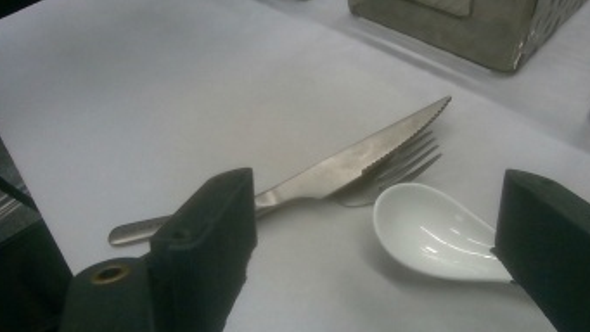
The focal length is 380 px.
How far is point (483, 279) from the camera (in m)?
0.162
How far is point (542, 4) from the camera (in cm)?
21.4
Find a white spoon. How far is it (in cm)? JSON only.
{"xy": [429, 234], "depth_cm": 17.5}
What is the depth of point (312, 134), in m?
0.243
